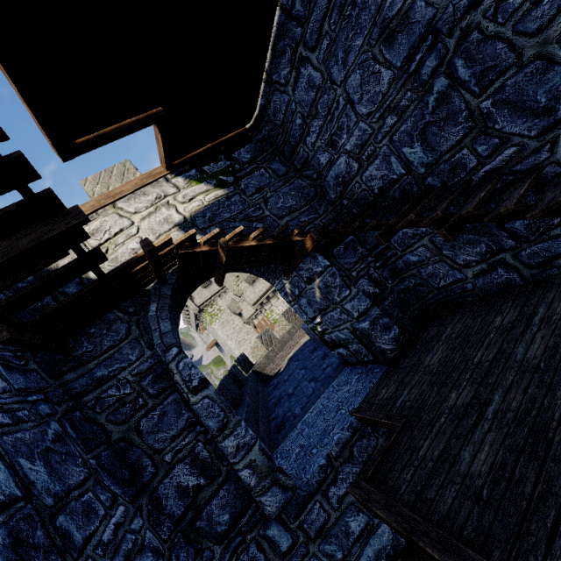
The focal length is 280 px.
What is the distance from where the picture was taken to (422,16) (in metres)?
3.38

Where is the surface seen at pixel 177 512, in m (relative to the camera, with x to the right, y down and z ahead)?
(-1.44, 3.23, 3.91)

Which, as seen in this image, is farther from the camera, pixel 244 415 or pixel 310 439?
pixel 244 415

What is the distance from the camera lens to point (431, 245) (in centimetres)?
522

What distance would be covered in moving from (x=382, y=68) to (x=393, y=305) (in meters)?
4.08

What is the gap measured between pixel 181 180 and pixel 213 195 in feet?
2.33

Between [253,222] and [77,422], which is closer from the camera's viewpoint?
[77,422]

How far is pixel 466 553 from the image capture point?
2045mm

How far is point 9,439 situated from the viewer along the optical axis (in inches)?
101

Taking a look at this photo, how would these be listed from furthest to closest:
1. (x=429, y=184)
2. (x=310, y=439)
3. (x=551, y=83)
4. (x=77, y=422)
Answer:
(x=310, y=439) → (x=429, y=184) → (x=77, y=422) → (x=551, y=83)

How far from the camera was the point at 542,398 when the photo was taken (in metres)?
2.67

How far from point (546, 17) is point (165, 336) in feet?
19.6

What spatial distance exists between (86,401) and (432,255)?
20.5 feet

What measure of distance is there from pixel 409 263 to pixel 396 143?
7.95ft

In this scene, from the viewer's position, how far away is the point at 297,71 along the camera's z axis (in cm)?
502

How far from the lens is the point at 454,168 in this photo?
415 centimetres

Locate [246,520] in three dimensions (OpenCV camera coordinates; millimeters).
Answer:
(-499, 3542, 4145)

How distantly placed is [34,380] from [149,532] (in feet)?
7.94

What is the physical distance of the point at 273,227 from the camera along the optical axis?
5785 millimetres

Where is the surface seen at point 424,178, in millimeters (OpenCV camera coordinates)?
(2341, -1658, 4555)

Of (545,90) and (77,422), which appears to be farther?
(77,422)

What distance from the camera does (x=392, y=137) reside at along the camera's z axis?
452 centimetres

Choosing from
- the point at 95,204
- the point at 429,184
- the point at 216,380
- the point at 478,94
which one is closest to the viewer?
the point at 478,94
